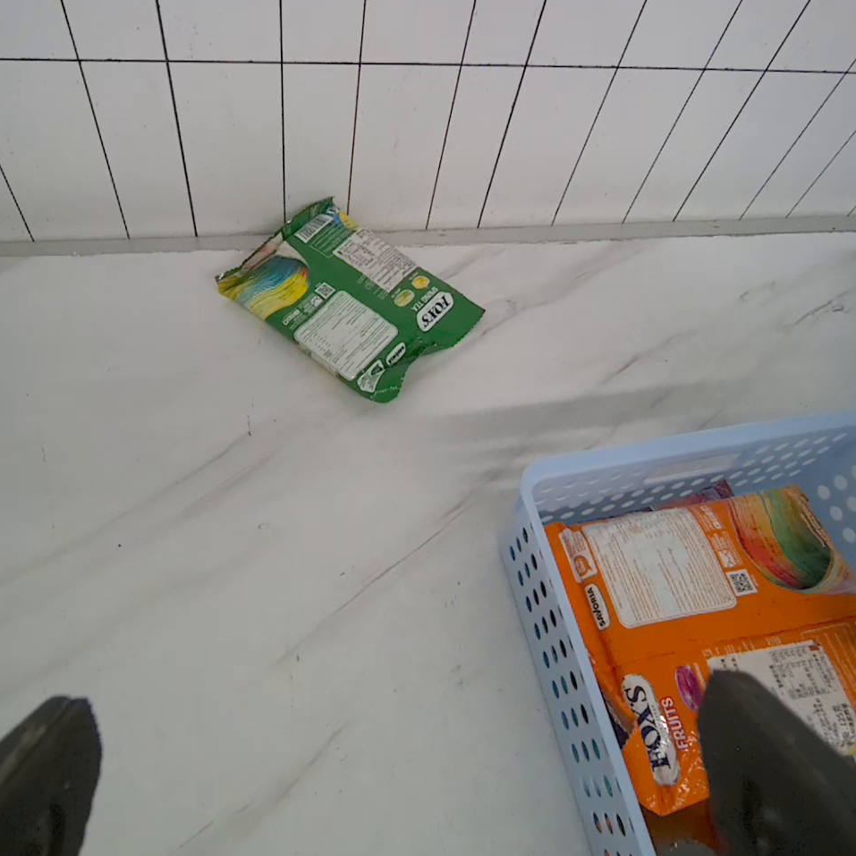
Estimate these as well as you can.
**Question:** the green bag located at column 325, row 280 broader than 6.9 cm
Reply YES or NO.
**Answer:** YES

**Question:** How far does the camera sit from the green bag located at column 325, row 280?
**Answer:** ~0.476 m

